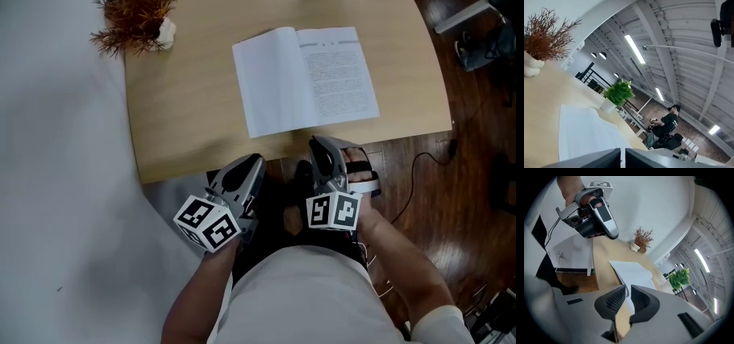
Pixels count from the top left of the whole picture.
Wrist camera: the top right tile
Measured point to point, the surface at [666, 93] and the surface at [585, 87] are 415.5 centimeters apart.
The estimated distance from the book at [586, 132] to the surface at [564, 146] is 9.0 centimeters.
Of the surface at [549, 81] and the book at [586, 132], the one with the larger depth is the surface at [549, 81].
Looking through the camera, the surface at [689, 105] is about 356.2 centimeters away.
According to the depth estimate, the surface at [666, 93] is 420.7 centimeters from the camera.
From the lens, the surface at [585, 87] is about 82.6 centimeters away.
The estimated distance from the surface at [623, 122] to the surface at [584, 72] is 399.8 centimeters.
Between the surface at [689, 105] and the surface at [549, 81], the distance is 474.1 centimeters.
